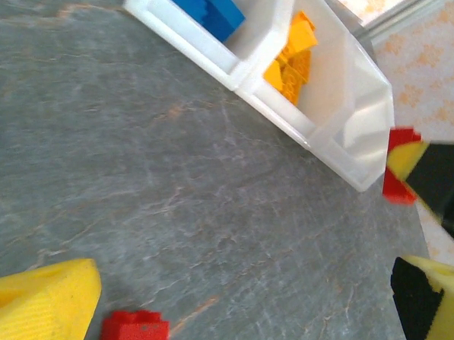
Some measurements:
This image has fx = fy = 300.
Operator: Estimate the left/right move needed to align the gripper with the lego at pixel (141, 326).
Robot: left: 61 mm
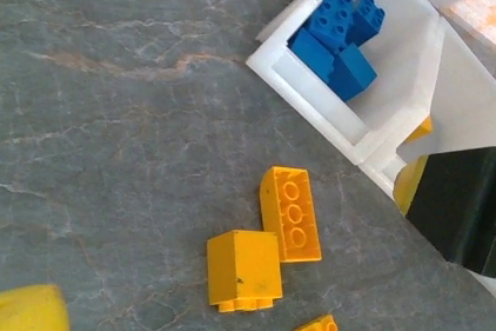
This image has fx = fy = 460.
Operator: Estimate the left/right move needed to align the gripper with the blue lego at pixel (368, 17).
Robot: right: 73 mm
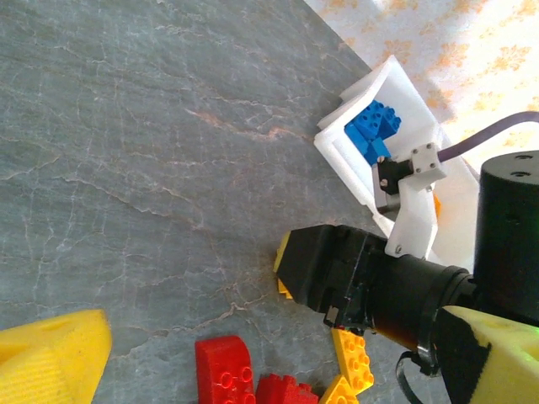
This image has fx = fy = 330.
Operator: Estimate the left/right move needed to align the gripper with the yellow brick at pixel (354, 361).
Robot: right: 78 mm
